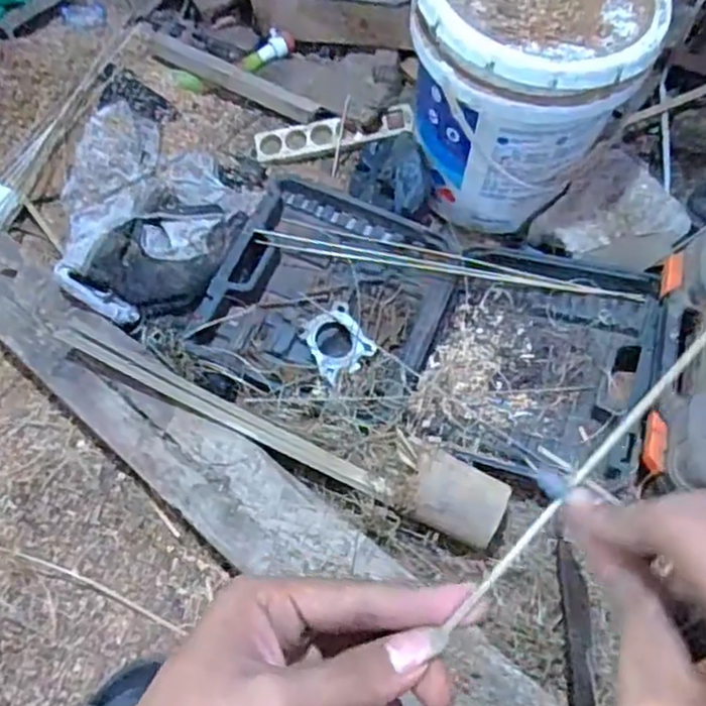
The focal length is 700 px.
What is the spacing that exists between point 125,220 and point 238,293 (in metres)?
0.22

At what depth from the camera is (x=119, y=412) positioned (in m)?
0.85

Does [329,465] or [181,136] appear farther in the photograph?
[181,136]

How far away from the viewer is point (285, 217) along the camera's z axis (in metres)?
1.02

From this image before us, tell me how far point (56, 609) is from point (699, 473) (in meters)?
0.72

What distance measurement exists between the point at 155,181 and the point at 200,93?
0.29 metres

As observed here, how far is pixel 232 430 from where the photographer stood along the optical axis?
0.84 metres

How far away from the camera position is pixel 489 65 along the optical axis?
2.582 ft

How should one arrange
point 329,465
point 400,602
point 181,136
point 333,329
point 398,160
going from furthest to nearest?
point 181,136 → point 398,160 → point 333,329 → point 329,465 → point 400,602

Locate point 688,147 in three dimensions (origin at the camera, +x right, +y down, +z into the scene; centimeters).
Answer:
(55.8, -34.2, 116.6)

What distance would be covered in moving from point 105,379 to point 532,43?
0.65 metres

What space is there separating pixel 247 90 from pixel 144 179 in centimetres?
25.4

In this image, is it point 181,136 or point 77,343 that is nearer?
point 77,343

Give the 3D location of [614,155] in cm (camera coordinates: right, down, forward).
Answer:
(38.3, -28.8, 102.4)

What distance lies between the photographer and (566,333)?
3.012 ft

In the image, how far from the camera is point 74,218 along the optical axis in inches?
40.36

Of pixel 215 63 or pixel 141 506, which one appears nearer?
pixel 141 506

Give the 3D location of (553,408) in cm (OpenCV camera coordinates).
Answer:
(24.8, 6.9, 86.8)

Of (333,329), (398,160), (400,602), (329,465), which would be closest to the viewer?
(400,602)

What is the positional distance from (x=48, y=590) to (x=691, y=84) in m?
1.27

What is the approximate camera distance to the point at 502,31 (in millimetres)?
825

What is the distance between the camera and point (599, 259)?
982mm

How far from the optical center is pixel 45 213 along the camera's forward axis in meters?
1.11
